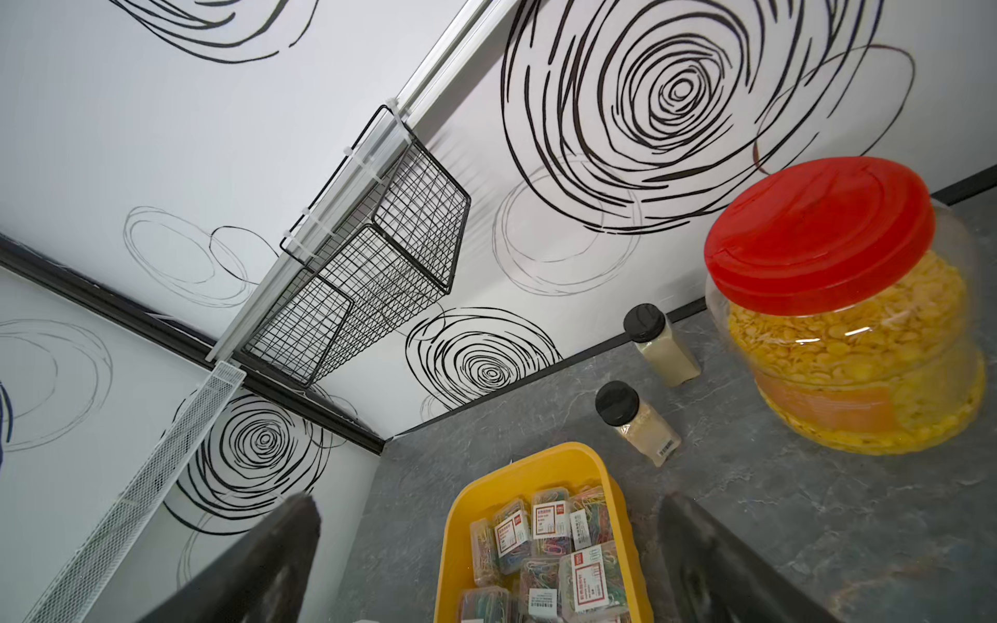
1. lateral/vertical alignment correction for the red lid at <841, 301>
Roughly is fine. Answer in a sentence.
20 centimetres to the right and 0 centimetres up should do it.
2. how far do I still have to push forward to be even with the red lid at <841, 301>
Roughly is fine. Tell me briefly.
About 12 centimetres.
